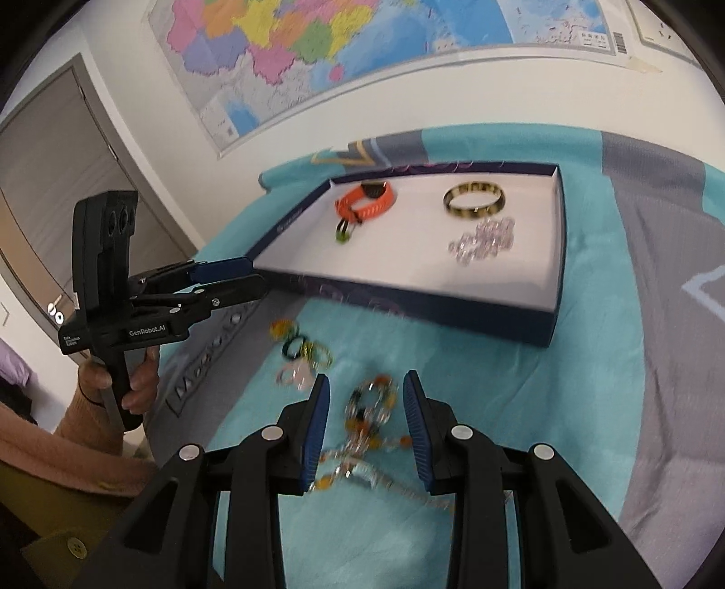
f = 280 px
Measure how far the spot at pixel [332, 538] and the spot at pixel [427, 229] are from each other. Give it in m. 0.242 metres.
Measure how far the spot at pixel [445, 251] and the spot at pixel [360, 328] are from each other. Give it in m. 0.091 metres.
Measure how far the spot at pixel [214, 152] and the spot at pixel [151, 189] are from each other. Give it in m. 0.742 metres.
